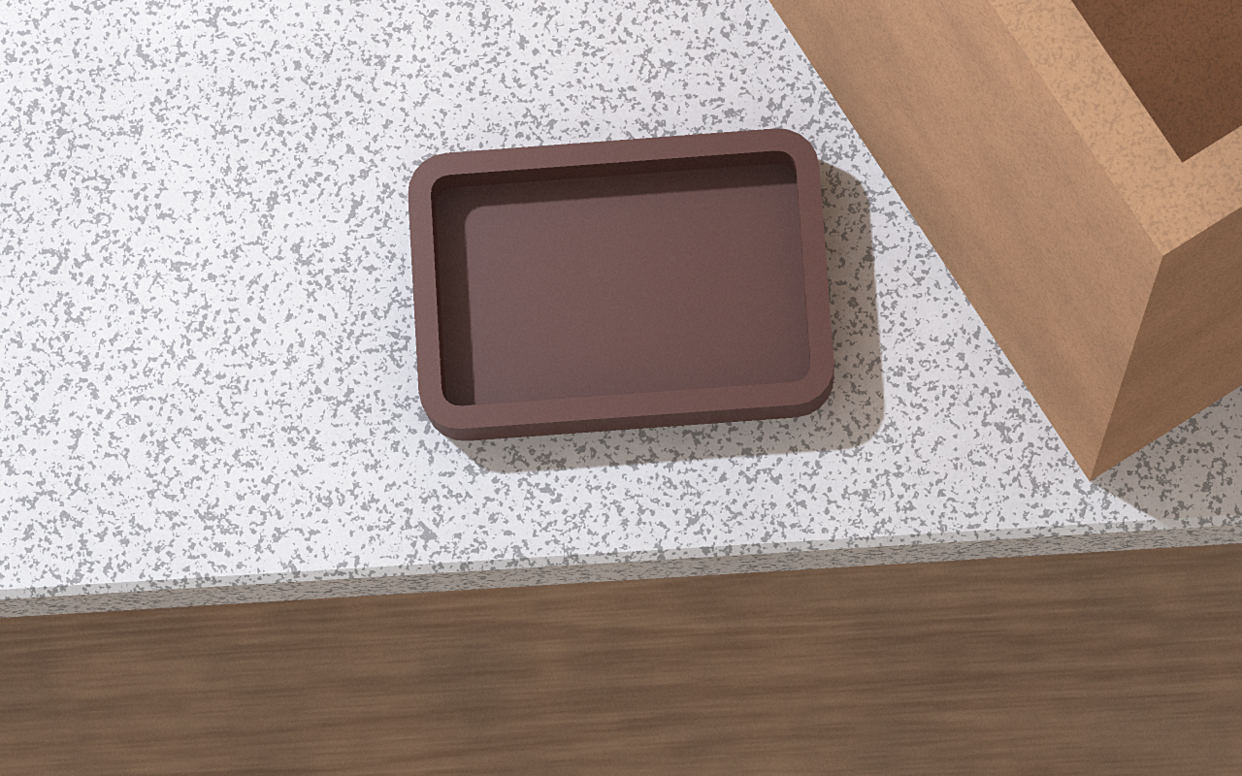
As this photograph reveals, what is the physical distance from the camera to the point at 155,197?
0.98 metres

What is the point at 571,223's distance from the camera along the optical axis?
3.171 feet

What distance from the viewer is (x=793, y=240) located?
0.96 metres

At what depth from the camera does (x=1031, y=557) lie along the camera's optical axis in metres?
1.72

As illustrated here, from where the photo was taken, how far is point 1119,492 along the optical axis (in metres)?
0.95

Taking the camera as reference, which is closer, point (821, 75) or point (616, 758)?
point (821, 75)

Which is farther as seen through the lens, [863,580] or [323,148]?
[863,580]

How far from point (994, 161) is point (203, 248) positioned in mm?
220

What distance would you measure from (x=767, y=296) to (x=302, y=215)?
0.11m

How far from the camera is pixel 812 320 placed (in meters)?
0.95

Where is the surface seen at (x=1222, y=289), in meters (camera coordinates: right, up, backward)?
(0.115, 0.019, -0.810)

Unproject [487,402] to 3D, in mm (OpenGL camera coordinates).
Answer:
(-30, -3, -959)

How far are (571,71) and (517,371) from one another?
2.85 inches

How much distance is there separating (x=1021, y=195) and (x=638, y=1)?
17.7 cm

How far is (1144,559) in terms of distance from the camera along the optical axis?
67.45 inches

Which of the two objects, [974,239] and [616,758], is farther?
[616,758]

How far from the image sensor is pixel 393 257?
38.20 inches
